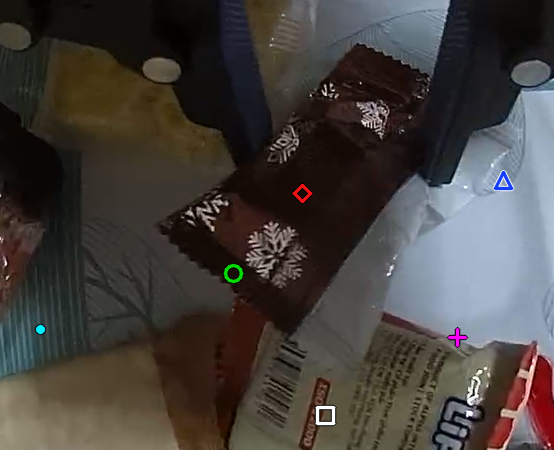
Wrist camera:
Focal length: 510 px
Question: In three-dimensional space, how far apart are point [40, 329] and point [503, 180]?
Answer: approx 0.154 m

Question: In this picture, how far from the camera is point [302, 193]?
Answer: The depth is 0.104 m.

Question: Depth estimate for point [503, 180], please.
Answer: About 0.123 m.

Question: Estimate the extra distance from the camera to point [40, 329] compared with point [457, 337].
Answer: Around 0.044 m, I think.

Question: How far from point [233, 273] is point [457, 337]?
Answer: Around 0.060 m.

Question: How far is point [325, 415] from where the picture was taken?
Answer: It's roughly 0.101 m from the lens.

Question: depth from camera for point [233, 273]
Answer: 0.098 m, roughly.

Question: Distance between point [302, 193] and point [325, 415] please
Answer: Estimated: 0.046 m.

